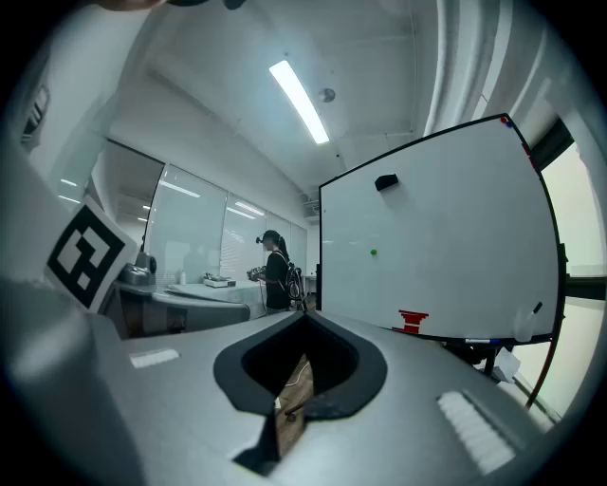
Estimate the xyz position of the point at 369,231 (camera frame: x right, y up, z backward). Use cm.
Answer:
(33.3, 5.4, -70.6)

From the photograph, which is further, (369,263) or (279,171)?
(279,171)

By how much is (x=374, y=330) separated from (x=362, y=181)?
842 mm

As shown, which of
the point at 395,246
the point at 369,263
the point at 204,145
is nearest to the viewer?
the point at 395,246

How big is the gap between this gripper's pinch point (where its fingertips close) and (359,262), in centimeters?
69.3

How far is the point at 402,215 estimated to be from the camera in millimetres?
578

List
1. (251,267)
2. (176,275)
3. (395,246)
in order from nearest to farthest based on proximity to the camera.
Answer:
(395,246) < (176,275) < (251,267)

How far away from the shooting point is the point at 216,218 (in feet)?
6.91

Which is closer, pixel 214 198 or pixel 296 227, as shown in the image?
pixel 214 198

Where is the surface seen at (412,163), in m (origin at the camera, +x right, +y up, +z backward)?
(0.509, 0.371, -0.541)

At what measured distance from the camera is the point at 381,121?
61.55 inches

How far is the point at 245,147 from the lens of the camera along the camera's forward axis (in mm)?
2439

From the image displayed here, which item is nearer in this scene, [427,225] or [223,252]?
[427,225]

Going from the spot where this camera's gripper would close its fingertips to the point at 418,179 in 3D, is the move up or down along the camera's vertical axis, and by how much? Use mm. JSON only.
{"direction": "up", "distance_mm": 333}

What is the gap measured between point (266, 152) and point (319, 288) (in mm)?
2841

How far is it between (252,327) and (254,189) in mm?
3105

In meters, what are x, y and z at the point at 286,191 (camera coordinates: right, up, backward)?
(-0.496, 1.362, -3.739)

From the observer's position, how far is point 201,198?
1.86 m

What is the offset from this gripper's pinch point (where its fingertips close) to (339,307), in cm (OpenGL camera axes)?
(20.7, -33.5, -68.8)

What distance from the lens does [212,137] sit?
1.84 m

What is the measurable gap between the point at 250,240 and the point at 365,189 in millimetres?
2466

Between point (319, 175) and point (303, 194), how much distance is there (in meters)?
1.08

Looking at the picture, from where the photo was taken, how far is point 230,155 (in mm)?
2204

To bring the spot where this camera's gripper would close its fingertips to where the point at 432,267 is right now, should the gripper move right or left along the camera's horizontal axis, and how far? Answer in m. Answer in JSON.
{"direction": "right", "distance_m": 0.518}

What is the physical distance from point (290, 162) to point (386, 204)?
9.278 feet

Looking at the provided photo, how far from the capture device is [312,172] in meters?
3.20

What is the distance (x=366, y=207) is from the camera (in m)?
0.73
